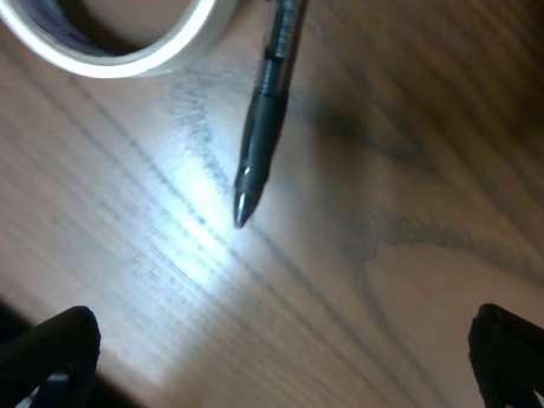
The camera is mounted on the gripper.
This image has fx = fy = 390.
Quick check: fingertips to the tape roll, along the approach axis, how far? I need it in inches. Digits only.
Answer: 3.3
The tape roll is the target. How far do I shift sideways and vertically to align? I need it in inches. Digits only. Use signs: + is right and down.
Answer: -3.6, -3.0
